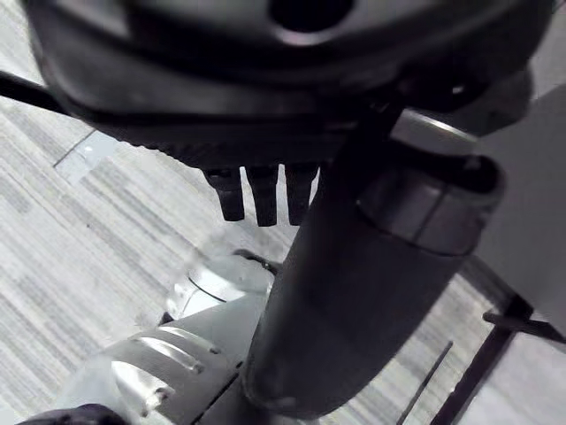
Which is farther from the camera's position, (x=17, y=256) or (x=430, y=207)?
(x=17, y=256)

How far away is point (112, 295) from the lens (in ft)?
1.921

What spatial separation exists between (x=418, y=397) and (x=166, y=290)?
1.974 ft

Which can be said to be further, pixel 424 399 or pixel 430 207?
pixel 424 399

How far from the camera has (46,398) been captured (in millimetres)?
562

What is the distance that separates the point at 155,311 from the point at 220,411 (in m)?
0.582

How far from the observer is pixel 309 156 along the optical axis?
0.253ft

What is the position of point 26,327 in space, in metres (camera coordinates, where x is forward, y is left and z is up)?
(0.578, 0.591, -0.225)

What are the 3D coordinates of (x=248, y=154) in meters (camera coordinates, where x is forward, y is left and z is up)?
(0.074, 0.013, 0.019)

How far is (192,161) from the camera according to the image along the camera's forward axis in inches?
3.24

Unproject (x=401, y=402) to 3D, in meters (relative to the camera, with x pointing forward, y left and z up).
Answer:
(0.589, -0.230, -0.390)

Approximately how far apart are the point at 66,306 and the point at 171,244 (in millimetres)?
258

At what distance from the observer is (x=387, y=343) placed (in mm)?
53

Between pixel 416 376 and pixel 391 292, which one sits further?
pixel 416 376

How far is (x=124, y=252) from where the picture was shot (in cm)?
59.5

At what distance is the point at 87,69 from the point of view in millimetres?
41

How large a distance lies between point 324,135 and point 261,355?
0.056 meters

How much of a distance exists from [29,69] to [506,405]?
130.1 centimetres

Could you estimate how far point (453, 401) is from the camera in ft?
1.948

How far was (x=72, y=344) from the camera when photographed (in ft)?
1.889

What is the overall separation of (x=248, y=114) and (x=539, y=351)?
2.506ft
